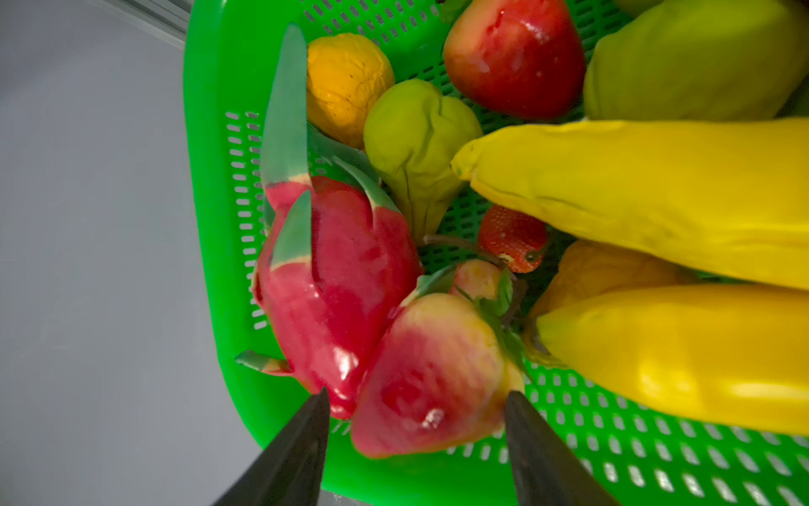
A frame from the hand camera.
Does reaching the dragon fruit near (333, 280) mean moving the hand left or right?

Left, I think.

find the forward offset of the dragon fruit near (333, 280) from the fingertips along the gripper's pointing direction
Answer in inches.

I'd say 1.8 in.

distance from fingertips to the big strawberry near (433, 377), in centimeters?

It's 1.4 cm.

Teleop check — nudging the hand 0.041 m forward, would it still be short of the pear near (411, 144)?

yes

